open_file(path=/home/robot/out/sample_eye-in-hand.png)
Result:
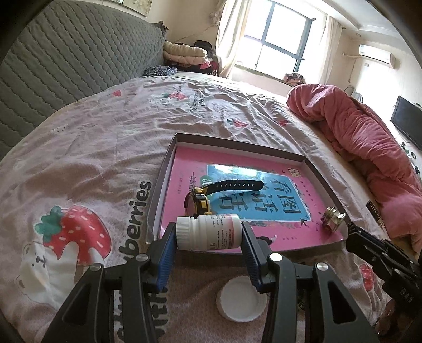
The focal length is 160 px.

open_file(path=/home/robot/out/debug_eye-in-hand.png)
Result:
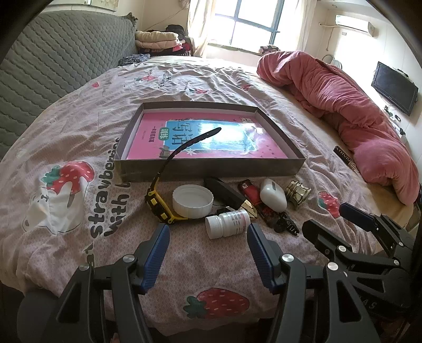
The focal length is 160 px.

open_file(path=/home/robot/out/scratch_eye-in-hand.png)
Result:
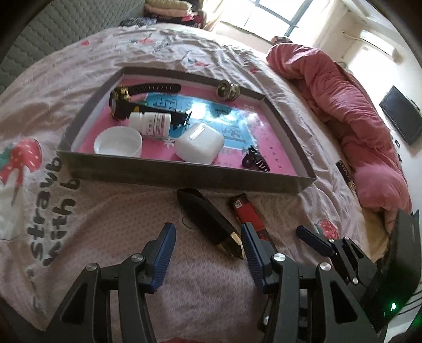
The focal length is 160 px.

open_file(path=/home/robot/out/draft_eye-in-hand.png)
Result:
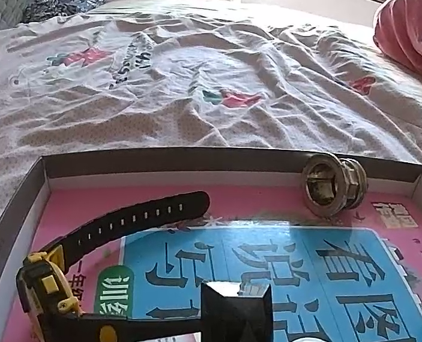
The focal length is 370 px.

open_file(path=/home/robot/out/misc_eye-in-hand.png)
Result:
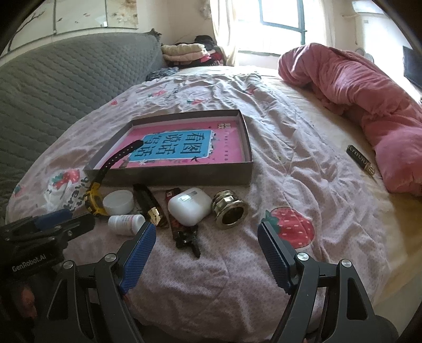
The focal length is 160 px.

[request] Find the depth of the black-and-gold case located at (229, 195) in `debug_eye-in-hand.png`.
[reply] 20.8cm.
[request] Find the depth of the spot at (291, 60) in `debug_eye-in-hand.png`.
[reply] 60.6cm.
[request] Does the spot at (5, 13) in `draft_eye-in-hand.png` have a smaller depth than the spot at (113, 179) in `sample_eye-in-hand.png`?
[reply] No.
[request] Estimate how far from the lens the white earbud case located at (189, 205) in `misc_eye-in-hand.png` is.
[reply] 19.1cm.
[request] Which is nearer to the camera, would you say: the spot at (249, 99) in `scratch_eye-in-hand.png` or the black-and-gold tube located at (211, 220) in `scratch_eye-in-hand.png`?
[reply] The black-and-gold tube located at (211, 220) in `scratch_eye-in-hand.png`.
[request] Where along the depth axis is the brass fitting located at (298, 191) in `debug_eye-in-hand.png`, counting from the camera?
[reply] 21.4cm.
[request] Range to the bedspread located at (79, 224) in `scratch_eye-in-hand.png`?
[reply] 9.6cm.
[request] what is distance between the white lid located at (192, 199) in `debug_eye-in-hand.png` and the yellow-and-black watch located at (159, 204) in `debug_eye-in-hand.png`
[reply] 4.8cm.
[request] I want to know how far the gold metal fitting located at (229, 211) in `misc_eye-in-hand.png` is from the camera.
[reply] 19.1cm.
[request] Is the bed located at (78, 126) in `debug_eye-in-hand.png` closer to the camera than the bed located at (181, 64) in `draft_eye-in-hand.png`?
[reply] Yes.
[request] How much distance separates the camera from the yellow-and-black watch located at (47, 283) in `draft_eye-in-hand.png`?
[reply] 12.7cm.
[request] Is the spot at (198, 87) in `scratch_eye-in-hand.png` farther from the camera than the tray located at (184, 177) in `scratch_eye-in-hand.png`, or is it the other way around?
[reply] The spot at (198, 87) in `scratch_eye-in-hand.png`.
